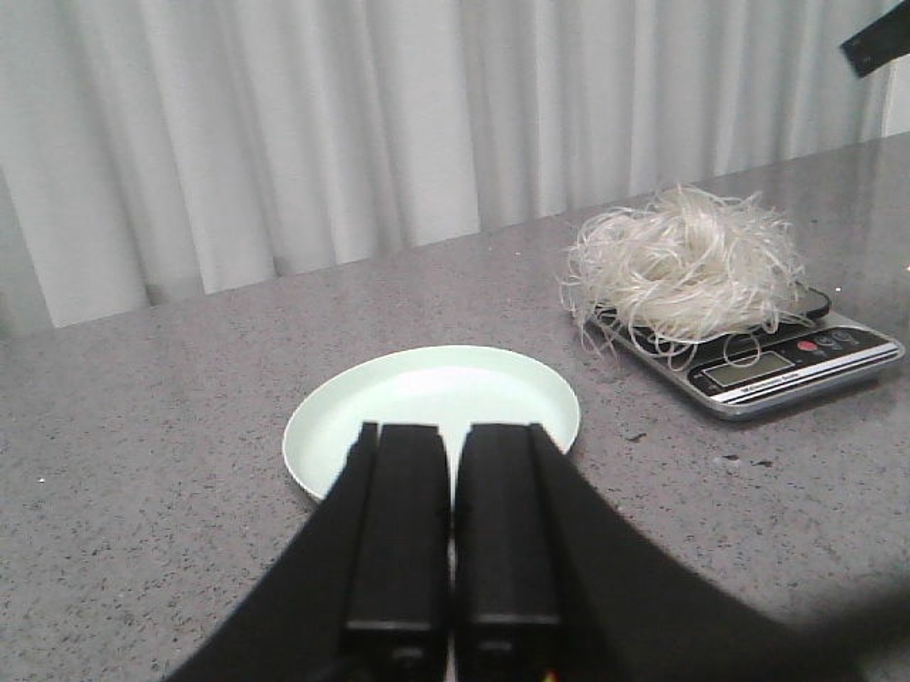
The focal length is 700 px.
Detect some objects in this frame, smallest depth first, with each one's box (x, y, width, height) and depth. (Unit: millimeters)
1. digital kitchen scale: [614, 288, 292, 133], 436 mm
2. pile of white noodles: [563, 186, 242, 175], 459 mm
3. white plate: [283, 345, 297, 155], 495 mm
4. white curtain: [0, 0, 893, 334], 688 mm

